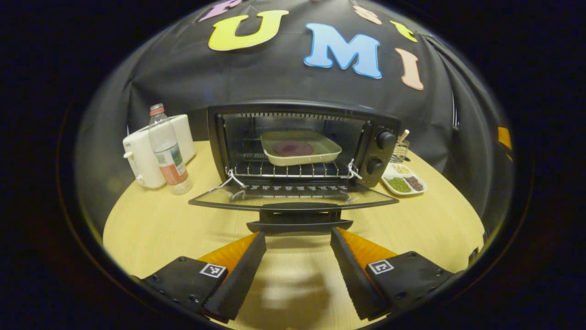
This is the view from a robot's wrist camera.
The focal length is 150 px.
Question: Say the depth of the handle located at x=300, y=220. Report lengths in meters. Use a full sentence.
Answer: From where the picture was taken, the handle located at x=300, y=220 is about 0.147 m away.

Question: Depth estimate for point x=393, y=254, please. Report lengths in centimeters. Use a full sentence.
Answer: Point x=393, y=254 is at a depth of 7.4 cm.

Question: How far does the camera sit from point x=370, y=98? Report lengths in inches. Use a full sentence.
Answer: From where the picture was taken, point x=370, y=98 is about 20.4 in away.

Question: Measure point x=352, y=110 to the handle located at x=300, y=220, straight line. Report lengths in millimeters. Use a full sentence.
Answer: Taking depth into account, point x=352, y=110 and the handle located at x=300, y=220 are 209 mm apart.

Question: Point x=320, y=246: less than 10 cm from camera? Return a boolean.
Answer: false

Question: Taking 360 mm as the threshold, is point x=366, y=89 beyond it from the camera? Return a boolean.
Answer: true

